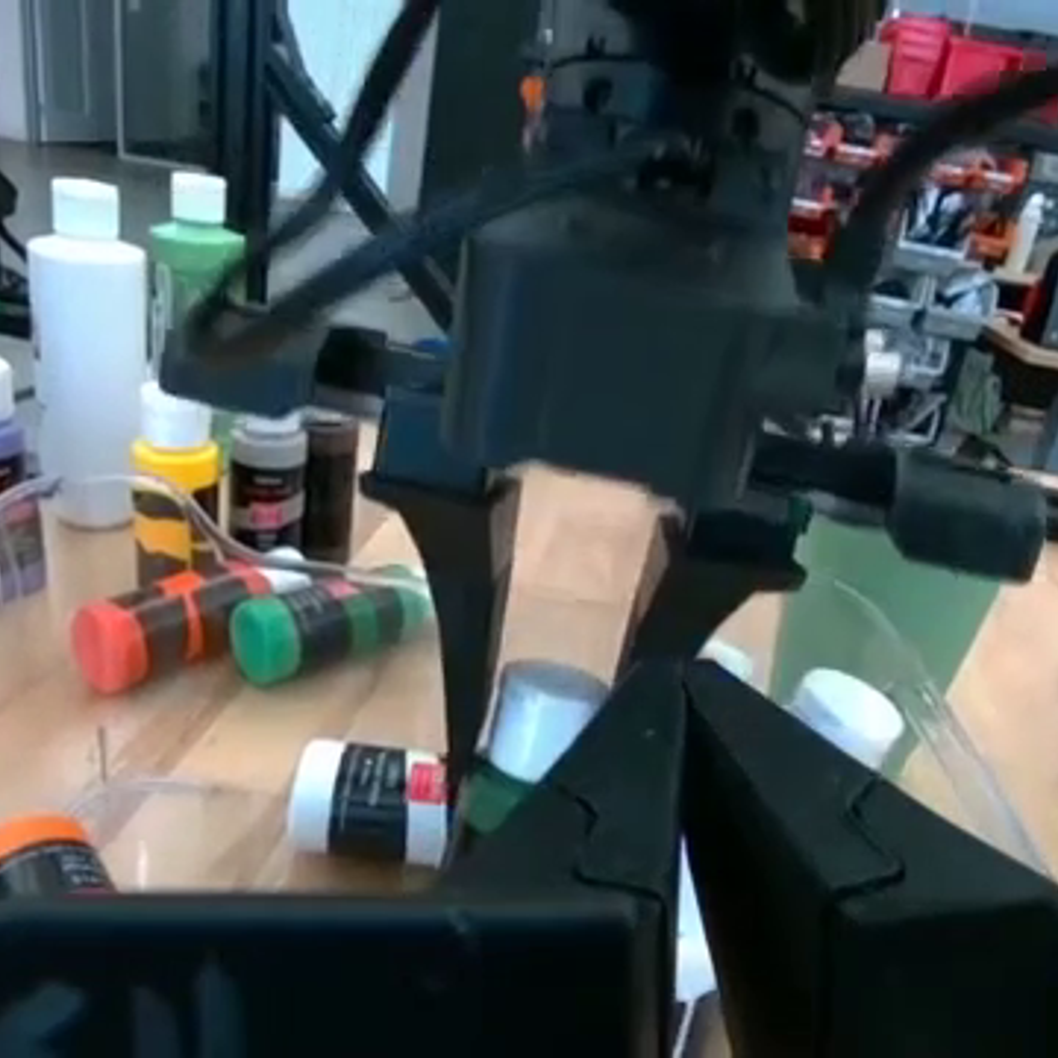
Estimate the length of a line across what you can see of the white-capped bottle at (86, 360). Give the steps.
Real span ≈ 16.4 cm
Endpoints: (86, 180), (86, 527)
Span in the image = 527 - 180 = 347 px
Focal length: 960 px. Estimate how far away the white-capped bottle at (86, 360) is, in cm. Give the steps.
Distance = focal length · real span / span in the image = 960 · 16.4 / 347 = 45.4 cm
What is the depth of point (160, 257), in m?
0.51
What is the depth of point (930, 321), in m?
2.04
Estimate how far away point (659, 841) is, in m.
0.07
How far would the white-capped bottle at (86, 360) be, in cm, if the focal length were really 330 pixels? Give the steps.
Distance = focal length · real span / span in the image = 330 · 16.4 / 347 = 15.6 cm
